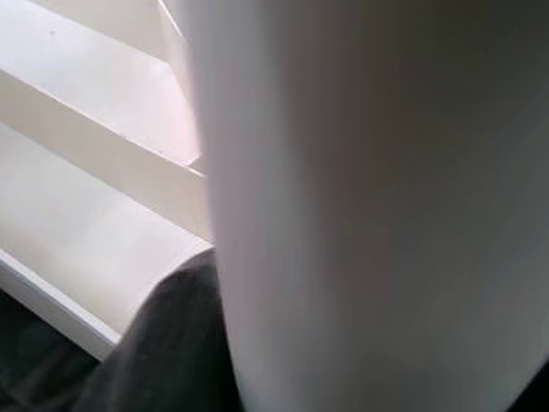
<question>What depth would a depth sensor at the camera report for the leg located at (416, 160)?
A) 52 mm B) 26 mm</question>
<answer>A)</answer>
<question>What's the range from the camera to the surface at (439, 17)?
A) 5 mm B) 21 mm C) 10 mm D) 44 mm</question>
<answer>D)</answer>
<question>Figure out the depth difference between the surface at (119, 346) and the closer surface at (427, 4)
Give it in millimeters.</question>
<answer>21 mm</answer>
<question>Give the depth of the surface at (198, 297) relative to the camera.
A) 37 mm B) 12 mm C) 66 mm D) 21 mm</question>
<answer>C)</answer>
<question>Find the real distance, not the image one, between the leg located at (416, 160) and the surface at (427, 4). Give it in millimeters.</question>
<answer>14 mm</answer>
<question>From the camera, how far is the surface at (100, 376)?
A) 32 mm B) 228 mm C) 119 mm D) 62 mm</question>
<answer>D)</answer>
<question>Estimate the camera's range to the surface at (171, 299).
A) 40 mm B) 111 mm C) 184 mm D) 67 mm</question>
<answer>D)</answer>
